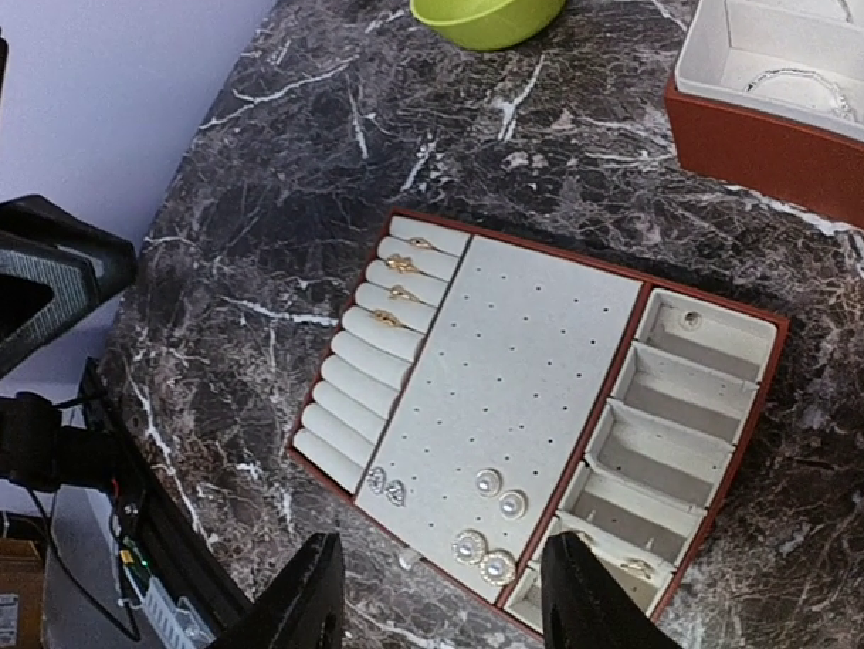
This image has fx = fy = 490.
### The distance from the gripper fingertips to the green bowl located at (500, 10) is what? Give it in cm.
27.1 cm

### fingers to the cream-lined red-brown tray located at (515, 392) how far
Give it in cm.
11.5 cm

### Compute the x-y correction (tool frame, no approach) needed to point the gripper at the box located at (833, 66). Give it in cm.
right: 19.5 cm, up: 12.5 cm

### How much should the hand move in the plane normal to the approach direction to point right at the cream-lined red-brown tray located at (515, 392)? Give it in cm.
right: 3.1 cm, down: 3.2 cm

